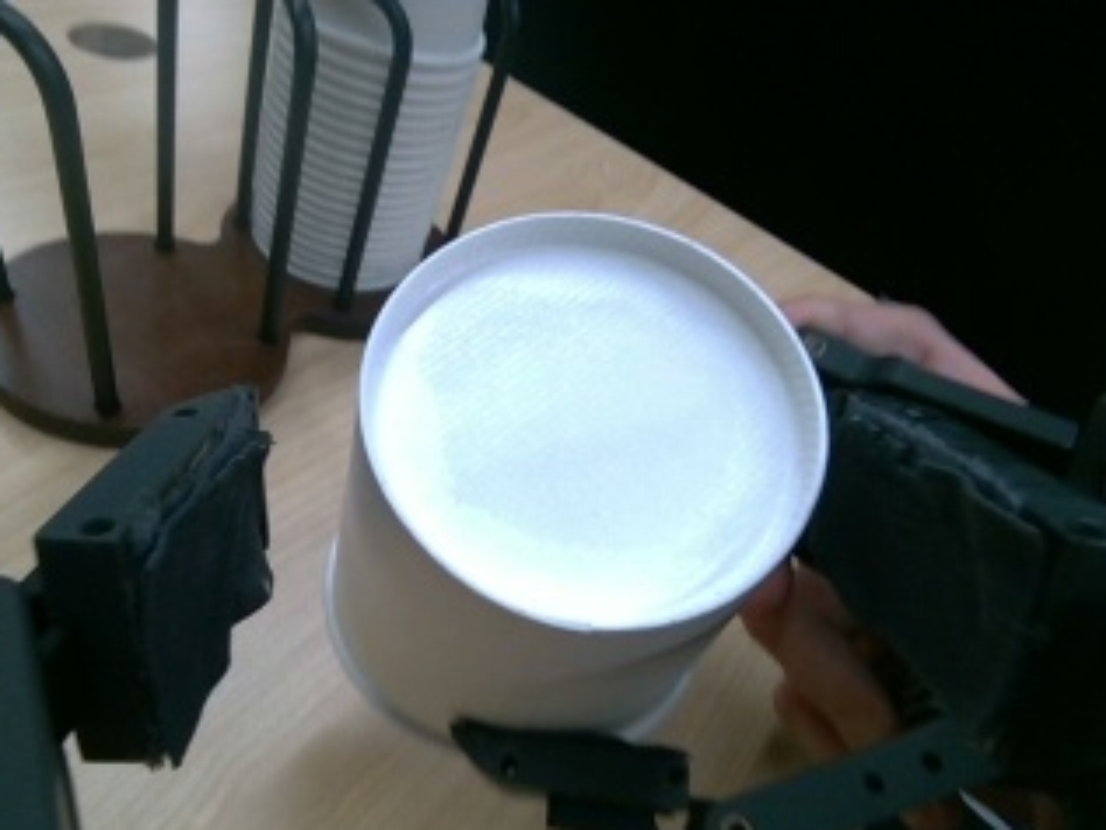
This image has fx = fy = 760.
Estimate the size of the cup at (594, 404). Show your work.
Real size ≈ 8.0 cm
Endpoints: (545, 725), (623, 217)
Size in the image = √((623 - 545)² + (725 - 217)²) = 514 px
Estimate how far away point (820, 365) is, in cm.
16.2
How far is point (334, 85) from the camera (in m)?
0.259
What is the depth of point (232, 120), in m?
0.418
